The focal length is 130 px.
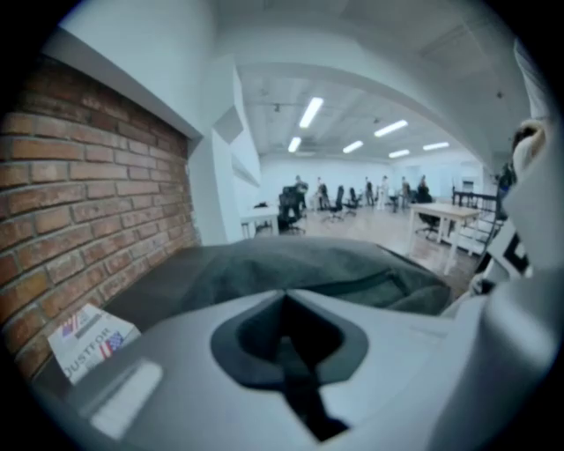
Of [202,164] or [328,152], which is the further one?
[328,152]

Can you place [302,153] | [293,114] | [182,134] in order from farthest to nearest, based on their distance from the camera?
[302,153]
[293,114]
[182,134]

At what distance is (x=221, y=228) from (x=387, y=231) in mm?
3393

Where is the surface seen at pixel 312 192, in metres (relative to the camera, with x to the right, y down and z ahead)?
(1.185, -1.366, 5.131)

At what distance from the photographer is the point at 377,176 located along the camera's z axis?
16.811ft

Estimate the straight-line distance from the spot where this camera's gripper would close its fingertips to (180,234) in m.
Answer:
0.779

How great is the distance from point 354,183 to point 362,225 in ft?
9.057

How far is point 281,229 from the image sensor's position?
3256mm

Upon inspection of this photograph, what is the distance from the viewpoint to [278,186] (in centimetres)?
501.3

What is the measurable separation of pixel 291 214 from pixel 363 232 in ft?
5.580

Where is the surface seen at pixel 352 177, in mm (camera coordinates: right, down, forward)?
(3001, -2108, 5110)

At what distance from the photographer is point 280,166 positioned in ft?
16.046

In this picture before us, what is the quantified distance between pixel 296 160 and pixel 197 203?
4.870 m

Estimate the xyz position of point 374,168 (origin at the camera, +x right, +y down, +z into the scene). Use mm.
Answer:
(4192, -2643, 5054)

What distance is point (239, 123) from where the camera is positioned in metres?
0.896

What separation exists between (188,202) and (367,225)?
12.189 feet

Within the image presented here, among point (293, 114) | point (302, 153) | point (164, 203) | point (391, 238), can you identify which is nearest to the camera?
point (164, 203)

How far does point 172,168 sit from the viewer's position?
571 millimetres

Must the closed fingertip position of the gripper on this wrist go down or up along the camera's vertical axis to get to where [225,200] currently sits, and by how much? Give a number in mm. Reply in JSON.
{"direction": "up", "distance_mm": 244}

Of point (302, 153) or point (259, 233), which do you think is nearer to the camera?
point (259, 233)

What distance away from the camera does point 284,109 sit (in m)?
2.602

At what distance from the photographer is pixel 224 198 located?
893mm

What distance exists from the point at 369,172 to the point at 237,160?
590.2cm

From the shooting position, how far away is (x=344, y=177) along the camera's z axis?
5.097 meters

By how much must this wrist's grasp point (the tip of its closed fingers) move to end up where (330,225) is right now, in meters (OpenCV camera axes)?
(1.310, -0.074, 3.399)

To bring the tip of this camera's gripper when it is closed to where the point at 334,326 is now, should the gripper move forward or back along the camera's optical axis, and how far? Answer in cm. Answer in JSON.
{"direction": "back", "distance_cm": 5.9}
